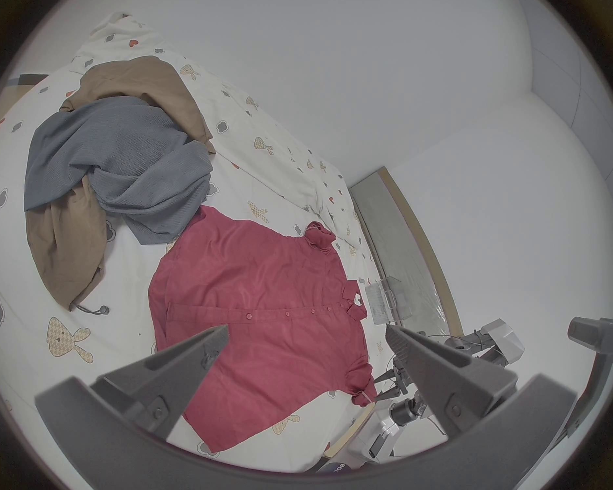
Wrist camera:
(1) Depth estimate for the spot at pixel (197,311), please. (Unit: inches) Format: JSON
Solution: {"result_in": 9.6}
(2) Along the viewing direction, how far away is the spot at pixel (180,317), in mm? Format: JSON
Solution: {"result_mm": 217}
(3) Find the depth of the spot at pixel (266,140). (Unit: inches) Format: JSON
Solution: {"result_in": 22.4}
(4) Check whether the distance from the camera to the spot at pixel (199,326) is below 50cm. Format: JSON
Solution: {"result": true}
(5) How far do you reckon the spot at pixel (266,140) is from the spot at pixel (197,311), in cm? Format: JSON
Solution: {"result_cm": 60.1}
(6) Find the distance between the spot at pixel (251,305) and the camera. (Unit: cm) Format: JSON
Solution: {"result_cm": 33.8}
